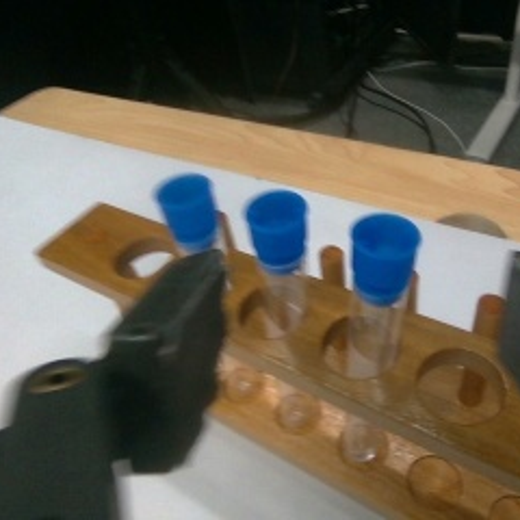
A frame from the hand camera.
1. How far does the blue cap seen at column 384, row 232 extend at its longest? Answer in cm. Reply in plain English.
I make the blue cap seen at column 384, row 232 about 2.1 cm.
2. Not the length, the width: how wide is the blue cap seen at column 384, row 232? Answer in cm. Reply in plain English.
About 1.4 cm.
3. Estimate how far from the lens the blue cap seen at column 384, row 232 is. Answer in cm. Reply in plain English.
Roughly 11.2 cm.
